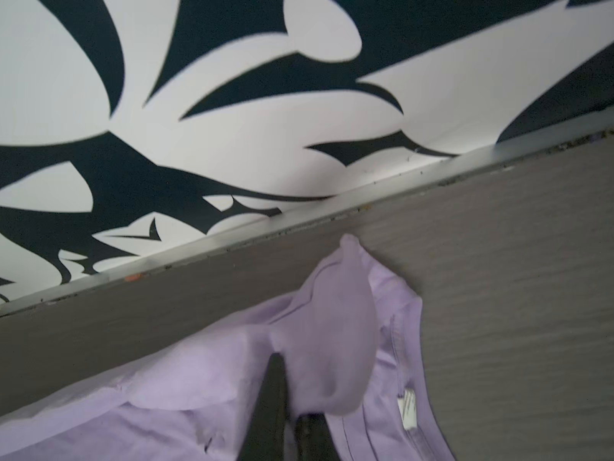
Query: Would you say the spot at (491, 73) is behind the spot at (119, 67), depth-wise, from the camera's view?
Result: Yep.
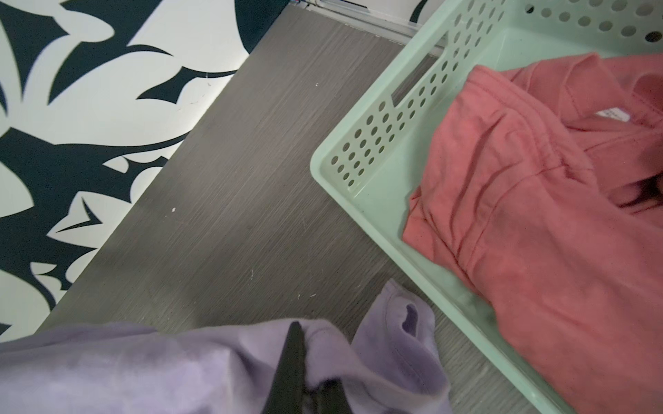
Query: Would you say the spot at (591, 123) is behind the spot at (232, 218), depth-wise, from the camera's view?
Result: Nope.
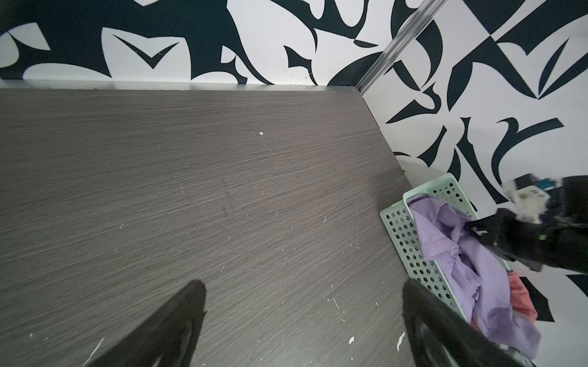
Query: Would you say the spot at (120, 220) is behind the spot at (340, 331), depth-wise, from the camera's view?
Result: Nope.
